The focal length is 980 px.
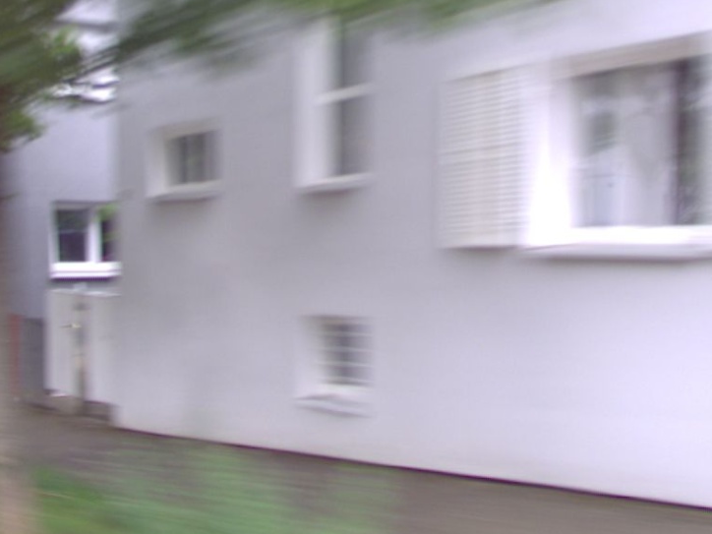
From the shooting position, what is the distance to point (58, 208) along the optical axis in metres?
16.4

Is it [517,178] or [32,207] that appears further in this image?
[32,207]

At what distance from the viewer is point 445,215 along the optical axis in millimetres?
7373

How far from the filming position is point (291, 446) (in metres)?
8.79

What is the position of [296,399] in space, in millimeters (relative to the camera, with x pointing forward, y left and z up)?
(8790, 530, -1158)

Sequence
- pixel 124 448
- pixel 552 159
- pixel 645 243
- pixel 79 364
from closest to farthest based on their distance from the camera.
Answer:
1. pixel 645 243
2. pixel 552 159
3. pixel 124 448
4. pixel 79 364

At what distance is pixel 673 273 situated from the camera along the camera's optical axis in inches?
233

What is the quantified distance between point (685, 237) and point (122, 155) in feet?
23.0

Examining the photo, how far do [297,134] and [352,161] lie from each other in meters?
0.55

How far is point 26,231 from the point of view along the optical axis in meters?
16.0

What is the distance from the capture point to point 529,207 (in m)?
6.72

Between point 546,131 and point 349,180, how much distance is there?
7.31 ft

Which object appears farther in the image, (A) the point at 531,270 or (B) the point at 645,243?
(A) the point at 531,270

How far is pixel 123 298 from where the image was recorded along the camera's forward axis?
11.2m

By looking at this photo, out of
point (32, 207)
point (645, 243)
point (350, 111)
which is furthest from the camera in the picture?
point (32, 207)

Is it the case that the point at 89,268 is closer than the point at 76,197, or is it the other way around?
the point at 76,197

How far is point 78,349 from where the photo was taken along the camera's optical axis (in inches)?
504

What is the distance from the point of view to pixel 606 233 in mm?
6489

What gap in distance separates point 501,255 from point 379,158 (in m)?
1.48

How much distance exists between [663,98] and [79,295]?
9.78m

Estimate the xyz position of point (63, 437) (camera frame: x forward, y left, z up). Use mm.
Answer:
(11543, 3440, -1950)

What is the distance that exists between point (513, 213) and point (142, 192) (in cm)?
537

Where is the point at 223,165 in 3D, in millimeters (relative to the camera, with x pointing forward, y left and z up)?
(9587, 1278, 955)
